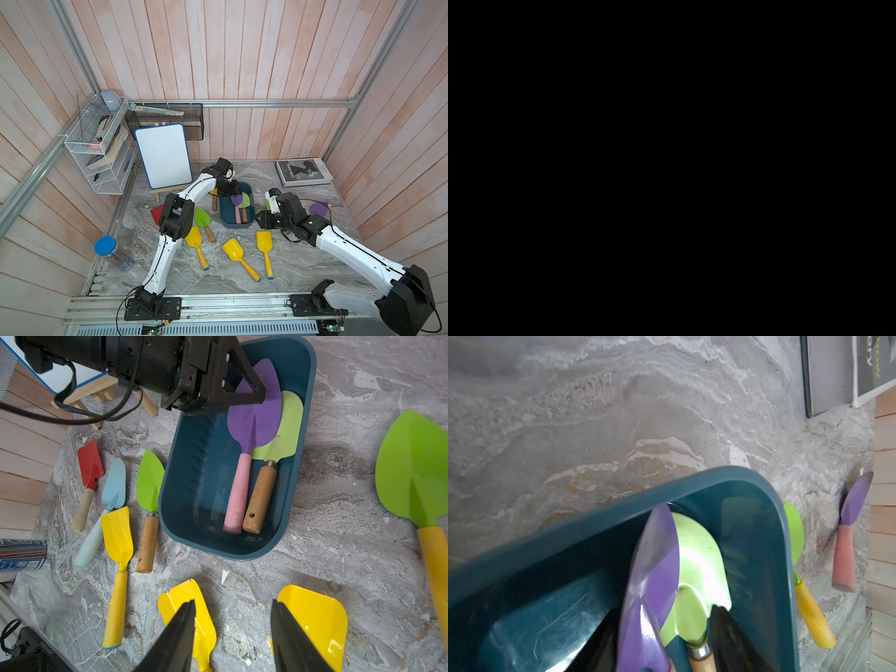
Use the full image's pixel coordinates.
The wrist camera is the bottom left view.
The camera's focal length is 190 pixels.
Question: Tell me how far the end effector's fingertips are from the yellow shovel at 205,622. In cm, please. A rough figure will do.
Answer: 18 cm.

Question: Tell me whether the jaws would still fall short of the leaf-bladed green shovel at 421,468 once pushed 30 cm along their axis. (yes/no)
Answer: No.

Question: Give the up/down error between the gripper's forward axis and the pale green shovel at 289,425, measured in the wrist camera view. In cm, please. A rough figure will do.
Answer: 6 cm up.

